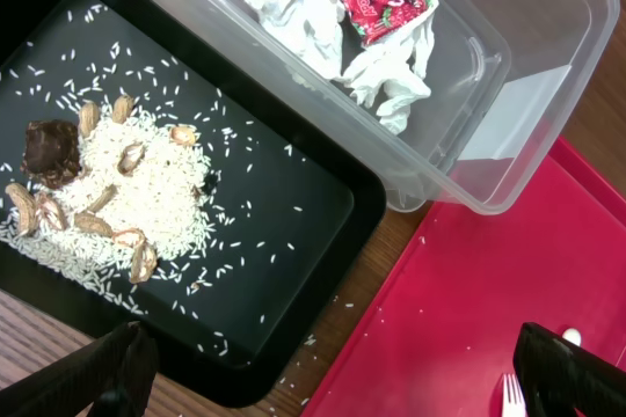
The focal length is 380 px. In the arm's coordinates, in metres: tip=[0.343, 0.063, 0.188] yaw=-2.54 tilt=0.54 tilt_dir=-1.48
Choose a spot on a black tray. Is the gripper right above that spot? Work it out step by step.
Black tray: pixel (310, 177)
Where the gripper would land: (260, 256)
Offset right in the picture ≈ 0.038 m
Offset up in the picture ≈ 0.060 m
Picture right, in the arm's axes = (cos(yaw), sin(yaw)) = (cos(-2.54), sin(-2.54)) = (-0.824, -0.566)
Picture up, in the arm's axes = (-sin(yaw), cos(yaw)) = (0.566, -0.824)
Move = offset right × picture right + offset up × picture up = 0.038 × (-0.824, -0.566) + 0.060 × (0.566, -0.824) = (0.003, -0.071) m
Goal = tip + move = (0.343, 0.063) + (0.003, -0.071) = (0.346, -0.008) m
Length of the move = √(0.003² + (-0.071)²) = 0.071 m
Lined up (within 0.02 m)? 0.071 ≥ 0.02, so no
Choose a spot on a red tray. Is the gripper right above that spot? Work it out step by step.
Red tray: pixel (562, 264)
Where the gripper would land: (260, 256)
Offset right in the picture ≈ 0.293 m
Offset up in the picture ≈ -0.017 m
Picture right, in the arm's axes = (cos(yaw), sin(yaw)) = (cos(-2.54), sin(-2.54)) = (-0.824, -0.566)
Picture up, in the arm's axes = (-sin(yaw), cos(yaw)) = (0.566, -0.824)
Move = offset right × picture right + offset up × picture up = 0.293 × (-0.824, -0.566) + (-0.017) × (0.566, -0.824) = (-0.251, -0.152) m
Goal = tip + move = (0.343, 0.063) + (-0.251, -0.152) = (0.092, -0.089) m
Length of the move = √((-0.251)² + (-0.152)²) = 0.293 m
Lined up (within 0.02 m)? 0.293 ≥ 0.02, so no
